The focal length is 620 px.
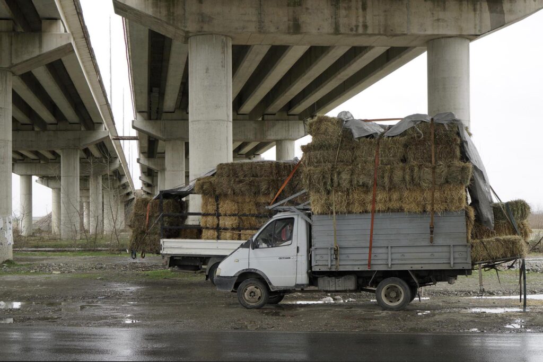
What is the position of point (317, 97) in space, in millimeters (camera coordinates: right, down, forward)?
(2866, -5235, 38469)

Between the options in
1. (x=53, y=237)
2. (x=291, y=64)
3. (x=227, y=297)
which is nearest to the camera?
(x=227, y=297)

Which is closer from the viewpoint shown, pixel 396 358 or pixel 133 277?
pixel 396 358

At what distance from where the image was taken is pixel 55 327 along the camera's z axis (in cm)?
1101

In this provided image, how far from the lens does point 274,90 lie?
39000 millimetres

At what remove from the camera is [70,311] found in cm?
1322

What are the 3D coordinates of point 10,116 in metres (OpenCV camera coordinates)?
(-10.68, -2.65, 25.19)

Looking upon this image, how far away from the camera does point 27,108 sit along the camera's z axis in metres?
43.8

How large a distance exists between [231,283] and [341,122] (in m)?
4.19

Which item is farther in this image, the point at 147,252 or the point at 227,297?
the point at 147,252

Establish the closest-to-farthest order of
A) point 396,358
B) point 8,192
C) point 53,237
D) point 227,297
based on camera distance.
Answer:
point 396,358 < point 227,297 < point 8,192 < point 53,237

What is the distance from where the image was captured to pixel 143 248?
18312 millimetres

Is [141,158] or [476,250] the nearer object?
[476,250]

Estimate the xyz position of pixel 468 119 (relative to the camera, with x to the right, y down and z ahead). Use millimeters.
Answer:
(7015, -2190, 21922)

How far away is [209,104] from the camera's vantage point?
21.0 m

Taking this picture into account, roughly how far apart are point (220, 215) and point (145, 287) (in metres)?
3.29

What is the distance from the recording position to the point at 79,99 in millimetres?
41875

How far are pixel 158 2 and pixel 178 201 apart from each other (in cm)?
666

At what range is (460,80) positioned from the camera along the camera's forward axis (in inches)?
864

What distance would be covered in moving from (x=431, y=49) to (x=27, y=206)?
6734cm

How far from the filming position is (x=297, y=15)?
68.9 ft

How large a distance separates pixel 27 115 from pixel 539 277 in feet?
121

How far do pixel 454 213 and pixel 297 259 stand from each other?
132 inches
